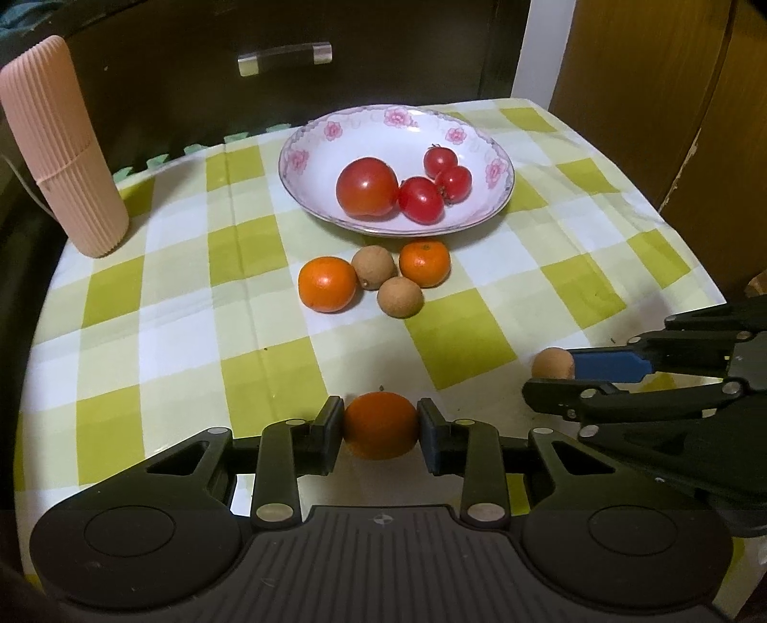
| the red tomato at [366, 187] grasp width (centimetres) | 4.0 |
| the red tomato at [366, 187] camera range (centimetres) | 21.4 |
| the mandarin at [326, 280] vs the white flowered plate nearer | mandarin |
